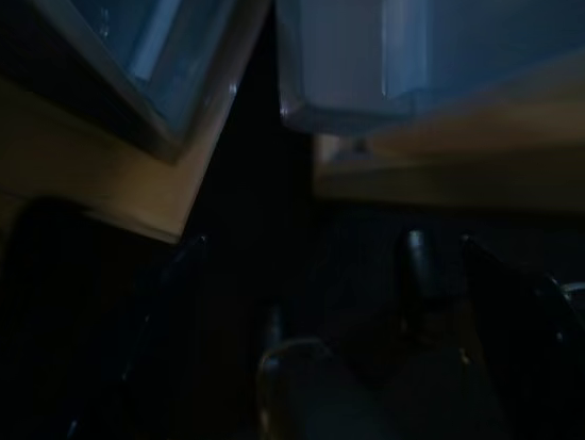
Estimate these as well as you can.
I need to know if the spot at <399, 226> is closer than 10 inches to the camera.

no

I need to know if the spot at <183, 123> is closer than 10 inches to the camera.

no

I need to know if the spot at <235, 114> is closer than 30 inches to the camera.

yes

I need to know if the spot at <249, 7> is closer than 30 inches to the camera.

yes

